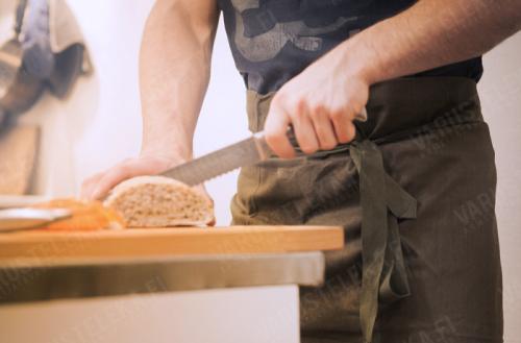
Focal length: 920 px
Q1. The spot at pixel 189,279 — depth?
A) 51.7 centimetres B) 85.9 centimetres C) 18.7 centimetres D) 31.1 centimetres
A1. B)

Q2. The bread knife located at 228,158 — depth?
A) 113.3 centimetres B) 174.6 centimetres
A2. A)

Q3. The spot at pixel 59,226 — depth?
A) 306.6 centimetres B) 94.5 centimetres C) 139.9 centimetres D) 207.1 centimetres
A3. B)

